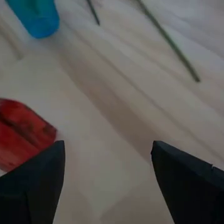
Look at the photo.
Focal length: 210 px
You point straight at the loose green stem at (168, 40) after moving 0.09 meters right and 0.05 meters up.
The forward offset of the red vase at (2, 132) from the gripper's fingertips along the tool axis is 0.05 meters.
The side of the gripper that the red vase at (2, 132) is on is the left.
